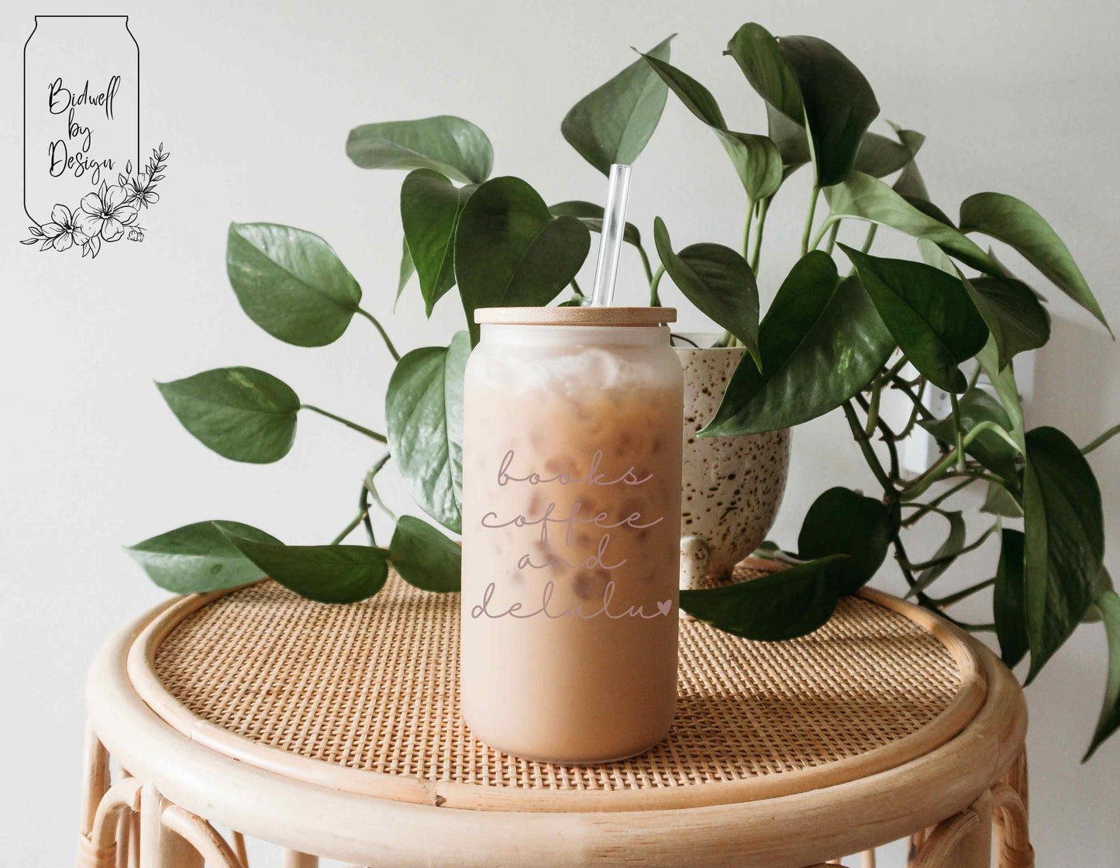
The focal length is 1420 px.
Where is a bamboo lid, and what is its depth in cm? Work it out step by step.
Location: (576, 316)
Opposite edges: (475, 316), (674, 316)
Apparent span = 674 - 475 = 199 px
Actual span ≈ 6.6 cm
Depth = focal length × actual span / apparent span = 1420 × 6.6 / 199 = 47.1 cm
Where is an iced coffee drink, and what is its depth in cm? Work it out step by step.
Location: (571, 530)
Opposite edges: (568, 762), (575, 308)
Apparent span = √((575 - 568)² + (762 - 308)²) = 454 px
Actual span ≈ 15.3 cm
Depth = focal length × actual span / apparent span = 1420 × 15.3 / 454 = 47.9 cm
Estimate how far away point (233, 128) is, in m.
0.850
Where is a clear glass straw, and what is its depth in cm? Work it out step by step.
Location: (611, 235)
Opposite edges: (601, 306), (622, 163)
Apparent span = √((622 - 601)² + (306 - 163)²) = 145 px
Actual span ≈ 5.3 cm
Depth = focal length × actual span / apparent span = 1420 × 5.3 / 145 = 51.9 cm
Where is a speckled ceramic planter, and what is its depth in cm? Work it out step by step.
Location: (724, 477)
Opposite edges: (719, 349), (726, 578)
Apparent span = √((726 - 719)² + (578 - 349)²) = 229 px
Actual span ≈ 10.8 cm
Depth = focal length × actual span / apparent span = 1420 × 10.8 / 229 = 67.0 cm
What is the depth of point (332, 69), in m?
0.846
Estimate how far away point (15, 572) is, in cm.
88.0
